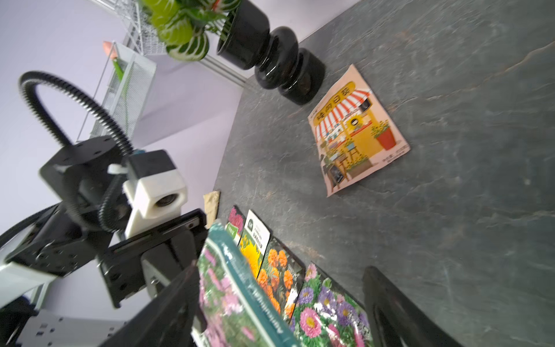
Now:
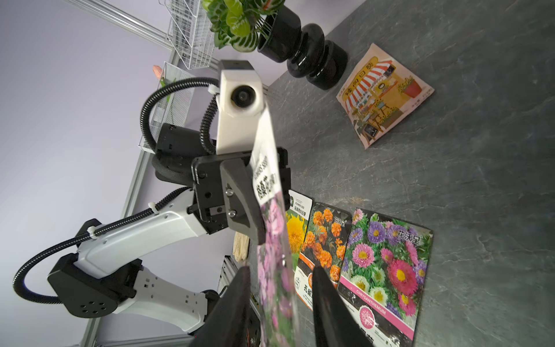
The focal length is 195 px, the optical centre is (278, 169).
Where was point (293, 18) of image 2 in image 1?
[260, 18]
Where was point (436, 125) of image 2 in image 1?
[405, 194]
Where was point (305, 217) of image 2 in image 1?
[261, 250]
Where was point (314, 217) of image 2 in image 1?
[270, 256]
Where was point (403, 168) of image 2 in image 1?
[363, 234]
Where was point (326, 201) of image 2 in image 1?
[283, 239]
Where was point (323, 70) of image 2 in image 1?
[295, 84]
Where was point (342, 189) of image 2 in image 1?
[300, 233]
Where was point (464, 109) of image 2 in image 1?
[439, 186]
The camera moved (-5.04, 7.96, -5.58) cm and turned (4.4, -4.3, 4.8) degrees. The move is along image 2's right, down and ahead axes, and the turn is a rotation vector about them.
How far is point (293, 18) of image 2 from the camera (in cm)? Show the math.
Match in image 1: (260, 18)
Lens distortion: small, but non-square pixels can throw off triangulation
Depth ≈ 36.5 cm
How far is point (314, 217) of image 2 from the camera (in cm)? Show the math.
Match in image 1: (270, 256)
Lens distortion: small, but non-square pixels can throw off triangulation
Depth ≈ 39.2 cm
